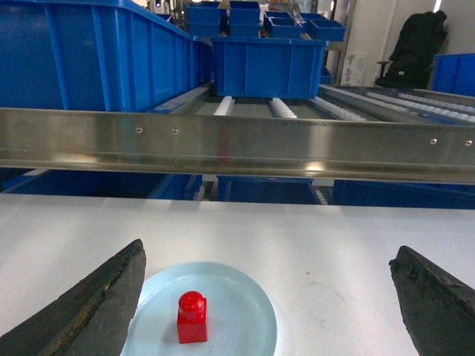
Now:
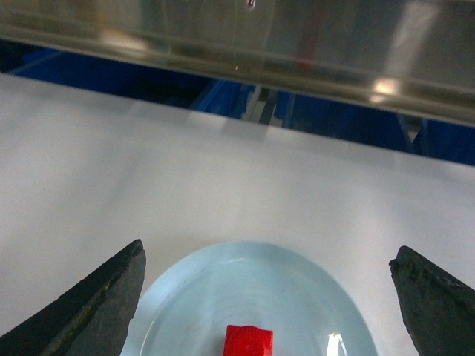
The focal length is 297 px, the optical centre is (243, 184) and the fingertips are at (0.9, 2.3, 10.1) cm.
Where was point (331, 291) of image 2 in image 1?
[244, 282]
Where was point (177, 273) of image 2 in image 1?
[145, 289]
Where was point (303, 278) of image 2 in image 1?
[229, 280]
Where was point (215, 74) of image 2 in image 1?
[161, 171]
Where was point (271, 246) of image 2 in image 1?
[206, 263]
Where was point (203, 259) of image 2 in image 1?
[162, 278]
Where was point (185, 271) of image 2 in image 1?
[151, 288]
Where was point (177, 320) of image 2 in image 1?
[148, 316]
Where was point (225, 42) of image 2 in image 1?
[165, 152]
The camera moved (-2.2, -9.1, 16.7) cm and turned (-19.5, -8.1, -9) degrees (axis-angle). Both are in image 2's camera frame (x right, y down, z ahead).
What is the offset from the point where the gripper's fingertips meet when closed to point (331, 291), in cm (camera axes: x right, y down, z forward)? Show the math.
Match in image 1: (244, 282)
Lens distortion: small
Corrected for the turn = (244, 282) rotated by (19.5, 8.1, 9) degrees = (278, 180)
Shift in y = 180 − 291 = -111 px
Pixels from centre = 180 − 184 = -4 px
Depth = (focal length × move down − pixels from centre × move ahead) / shift = (297 × (-9.1) − (-4) × 16.7) / (-111) = (-2702.7 − (-66.8)) / (-111) = -2635.9 / (-111) = 23.7 cm
Right of the camera = (x − centre x) × depth / focal length = (331 − 243) × 23.7 / 297 = 7.0 cm
Down from the camera = (y − centre y) × depth / focal length = (291 − 184) × 23.7 / 297 = 8.5 cm
Offset = (right, down, depth) − fingertips = (7.0, 8.5, 23.7) − (0.9, 2.3, 10.1) = (6.1, 6.2, 13.6) cm
Would the fingertips close on that exact spot? no
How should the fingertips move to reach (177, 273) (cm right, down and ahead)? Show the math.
Match in image 1: (145, 289)
Lens distortion: small
Corrected for the turn = (145, 289) rotated by (19.5, 8.1, 9) degrees = (187, 170)
Shift in y = 170 − 273 = -103 px
Pixels from centre = 170 − 184 = -14 px
Depth = (focal length × move down − pixels from centre × move ahead) / shift = (297 × (-9.1) − (-14) × 16.7) / (-103) = (-2702.7 − (-233.8)) / (-103) = -2468.9 / (-103) = 24.0 cm
Right of the camera = (x − centre x) × depth / focal length = (177 − 243) × 24.0 / 297 = -5.3 cm
Down from the camera = (y − centre y) × depth / focal length = (273 − 184) × 24.0 / 297 = 7.2 cm
Offset = (right, down, depth) − fingertips = (-5.3, 7.2, 24.0) − (0.9, 2.3, 10.1) = (-6.2, 4.9, 13.9) cm
Would the fingertips close on that exact spot? no
